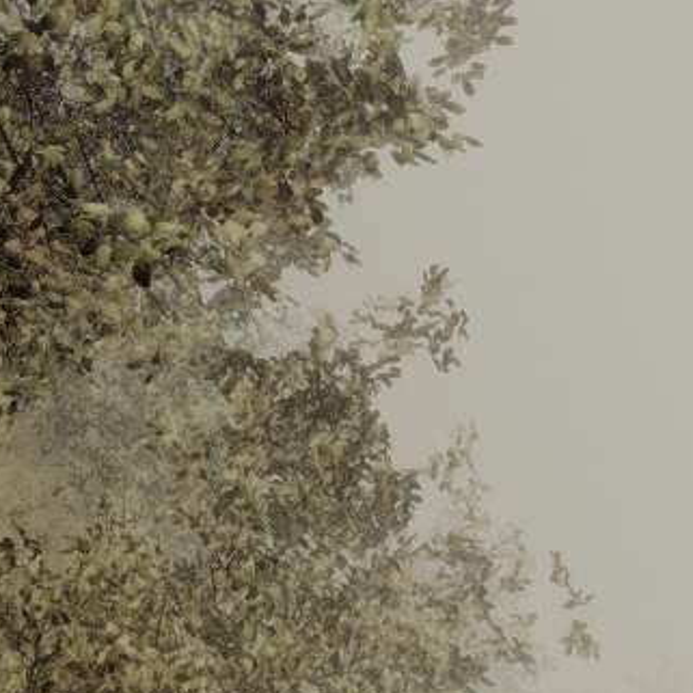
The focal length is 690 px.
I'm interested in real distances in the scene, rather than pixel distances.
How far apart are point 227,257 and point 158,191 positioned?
2300 millimetres

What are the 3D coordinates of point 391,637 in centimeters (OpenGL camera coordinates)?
(31, -241, -604)

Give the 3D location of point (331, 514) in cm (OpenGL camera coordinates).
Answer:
(-22, -164, -698)

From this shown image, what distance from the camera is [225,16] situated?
16.3ft

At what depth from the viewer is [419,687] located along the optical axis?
7.34 metres

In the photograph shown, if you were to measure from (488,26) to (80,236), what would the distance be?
12.5 ft

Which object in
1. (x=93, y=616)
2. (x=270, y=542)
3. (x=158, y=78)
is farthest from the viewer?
(x=93, y=616)

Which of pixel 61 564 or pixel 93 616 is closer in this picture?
pixel 93 616

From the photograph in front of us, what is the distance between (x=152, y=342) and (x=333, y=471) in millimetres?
1917

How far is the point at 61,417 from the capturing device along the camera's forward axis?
1099cm

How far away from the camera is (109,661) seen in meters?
5.02

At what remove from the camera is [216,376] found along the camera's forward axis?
621 centimetres

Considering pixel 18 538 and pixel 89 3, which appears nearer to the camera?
pixel 89 3

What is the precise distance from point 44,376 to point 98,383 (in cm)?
522

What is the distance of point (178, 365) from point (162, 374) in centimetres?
33

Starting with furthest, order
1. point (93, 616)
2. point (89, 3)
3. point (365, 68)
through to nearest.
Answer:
point (93, 616) → point (365, 68) → point (89, 3)

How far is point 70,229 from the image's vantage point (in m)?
2.82

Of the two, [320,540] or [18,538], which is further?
[18,538]

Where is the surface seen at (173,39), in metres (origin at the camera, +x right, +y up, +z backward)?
(-0.90, 1.58, -3.37)

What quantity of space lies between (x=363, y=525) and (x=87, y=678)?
3.13 metres

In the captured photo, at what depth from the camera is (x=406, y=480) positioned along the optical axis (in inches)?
250

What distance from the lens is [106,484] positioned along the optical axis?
10.6m

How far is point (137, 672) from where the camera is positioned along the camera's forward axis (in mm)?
4974
